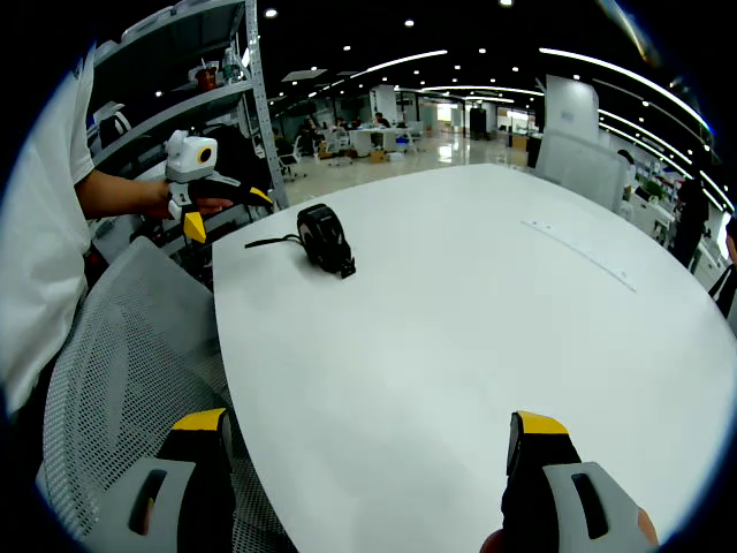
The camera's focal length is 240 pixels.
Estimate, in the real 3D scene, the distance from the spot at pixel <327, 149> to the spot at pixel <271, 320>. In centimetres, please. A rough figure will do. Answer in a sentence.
The spot at pixel <271, 320> lies at a distance from the spot at pixel <327, 149> of about 536 cm.
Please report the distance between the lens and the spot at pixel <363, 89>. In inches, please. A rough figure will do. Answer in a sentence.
The estimated depth of the spot at pixel <363, 89> from the camera is 173 in.
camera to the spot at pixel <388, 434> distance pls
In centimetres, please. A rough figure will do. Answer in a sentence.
Along the camera's viewing axis, the spot at pixel <388, 434> is 16 cm out.
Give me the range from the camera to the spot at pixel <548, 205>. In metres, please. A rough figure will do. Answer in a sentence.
The z-distance from the camera to the spot at pixel <548, 205> is 0.49 m.
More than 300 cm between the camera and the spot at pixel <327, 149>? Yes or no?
Yes.
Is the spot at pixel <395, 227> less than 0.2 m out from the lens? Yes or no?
No.
